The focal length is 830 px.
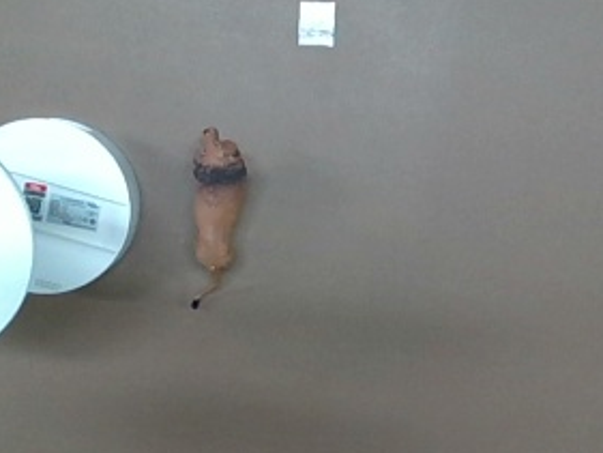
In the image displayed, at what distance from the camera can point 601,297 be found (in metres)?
0.602

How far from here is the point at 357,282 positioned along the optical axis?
0.598 metres

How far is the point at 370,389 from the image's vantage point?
60.7cm

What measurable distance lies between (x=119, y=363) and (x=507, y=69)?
34.7cm

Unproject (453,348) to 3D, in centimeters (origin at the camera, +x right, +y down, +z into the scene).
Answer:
(11.2, 9.0, 60.4)

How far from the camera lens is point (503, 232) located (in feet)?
1.953

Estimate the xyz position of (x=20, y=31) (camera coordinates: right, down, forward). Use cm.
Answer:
(-19.1, -13.3, 57.5)

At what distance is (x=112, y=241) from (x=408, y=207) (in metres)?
0.207

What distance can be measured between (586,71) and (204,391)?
35.5 centimetres

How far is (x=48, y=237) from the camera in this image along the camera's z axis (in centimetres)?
56.2

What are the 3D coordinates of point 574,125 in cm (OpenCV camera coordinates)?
(19.2, -7.1, 58.7)

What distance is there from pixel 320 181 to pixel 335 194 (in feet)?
0.046

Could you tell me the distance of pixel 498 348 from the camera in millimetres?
605

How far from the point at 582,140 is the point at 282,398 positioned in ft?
0.931

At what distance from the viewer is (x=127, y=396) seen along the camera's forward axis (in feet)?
1.987

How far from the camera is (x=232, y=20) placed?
0.576m

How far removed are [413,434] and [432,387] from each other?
0.039 meters

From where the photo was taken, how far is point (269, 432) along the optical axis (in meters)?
0.610
